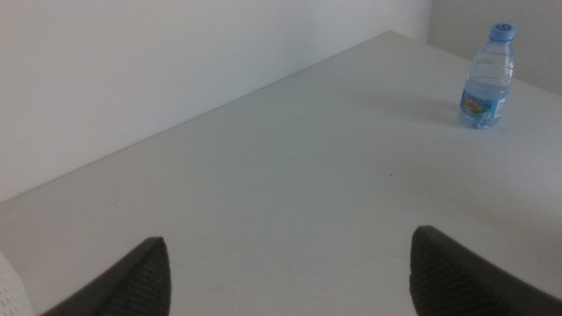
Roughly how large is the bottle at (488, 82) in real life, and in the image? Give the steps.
Real size: about 16.5 cm
Edges: (477, 128), (503, 23)
Apparent size = sqrt((503 - 477)^2 + (128 - 23)^2) = 108 px
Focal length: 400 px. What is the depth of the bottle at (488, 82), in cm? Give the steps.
Depth = focal length * real size / apparent size = 400 * 16.5 / 108 = 61.1 cm
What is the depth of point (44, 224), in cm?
59.1
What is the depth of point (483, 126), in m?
0.645
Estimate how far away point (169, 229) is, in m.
0.558
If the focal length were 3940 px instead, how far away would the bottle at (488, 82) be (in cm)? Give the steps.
Depth = focal length * real size / apparent size = 3940 * 16.5 / 108 = 601.9 cm
